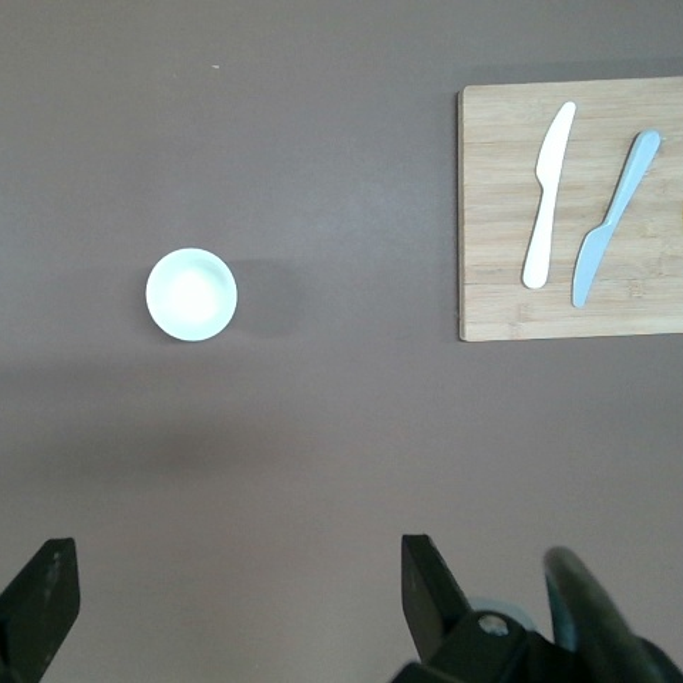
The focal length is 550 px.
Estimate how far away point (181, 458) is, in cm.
55.7
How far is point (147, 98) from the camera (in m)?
0.517
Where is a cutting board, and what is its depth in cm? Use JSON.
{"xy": [662, 281], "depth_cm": 52.5}
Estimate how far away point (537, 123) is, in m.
0.506
